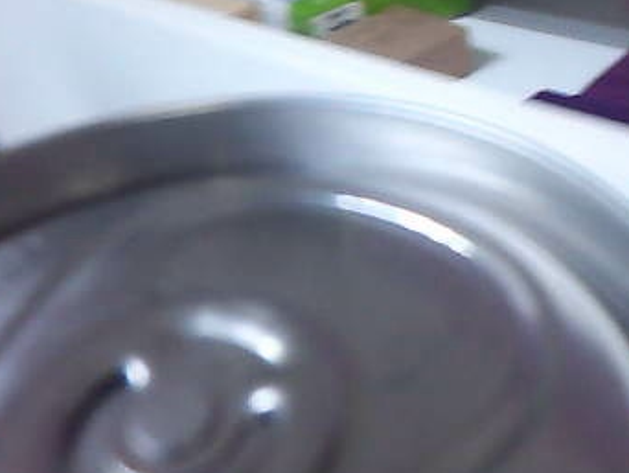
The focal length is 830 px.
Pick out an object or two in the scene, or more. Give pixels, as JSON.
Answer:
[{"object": "open drawer", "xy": [385, 83]}]

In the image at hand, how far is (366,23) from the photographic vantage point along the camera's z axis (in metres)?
0.544

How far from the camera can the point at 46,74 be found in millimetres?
528

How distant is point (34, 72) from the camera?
0.539 m

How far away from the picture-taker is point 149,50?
43.0 centimetres

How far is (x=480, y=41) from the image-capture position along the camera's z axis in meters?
0.534

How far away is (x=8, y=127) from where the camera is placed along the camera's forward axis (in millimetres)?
609

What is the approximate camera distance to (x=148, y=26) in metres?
0.420

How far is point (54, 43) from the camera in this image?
0.502 meters
